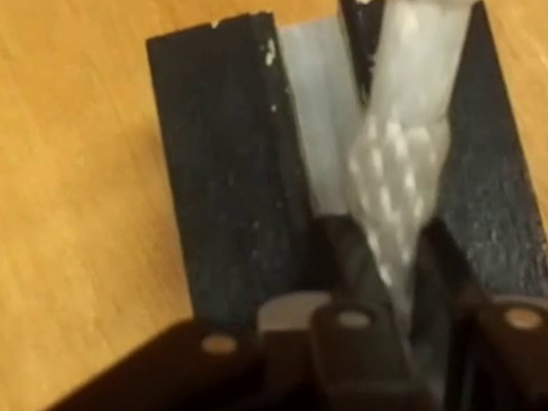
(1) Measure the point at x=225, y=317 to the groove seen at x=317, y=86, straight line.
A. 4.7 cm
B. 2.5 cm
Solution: A.
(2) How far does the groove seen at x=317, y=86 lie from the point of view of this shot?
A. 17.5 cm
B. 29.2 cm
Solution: A.
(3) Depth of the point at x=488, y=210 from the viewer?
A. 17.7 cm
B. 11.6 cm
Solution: A.
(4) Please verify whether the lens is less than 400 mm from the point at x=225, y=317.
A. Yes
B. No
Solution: A.
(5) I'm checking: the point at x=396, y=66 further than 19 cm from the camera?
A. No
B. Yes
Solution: A.
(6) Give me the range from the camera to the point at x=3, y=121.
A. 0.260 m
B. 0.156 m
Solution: A.
